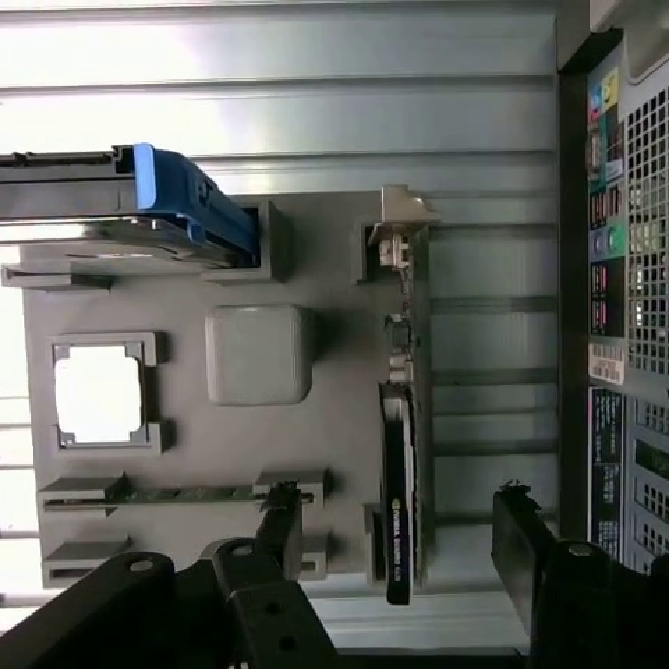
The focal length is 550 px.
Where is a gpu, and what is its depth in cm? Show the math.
Pixel: (399, 474)
Opposite edges: (396, 383), (402, 603)
Size in pixels = √((402 - 396)² + (603 - 383)²) = 220 px
Physical size ≈ 9.3 cm
Distance = focal length × physical size / size in pixels = 550 × 9.3 / 220 = 23.2 cm
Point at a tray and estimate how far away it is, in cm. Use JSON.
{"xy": [333, 417], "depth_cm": 29.9}
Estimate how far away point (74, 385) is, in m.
0.28
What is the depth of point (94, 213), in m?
0.14
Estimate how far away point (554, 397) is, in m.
0.30
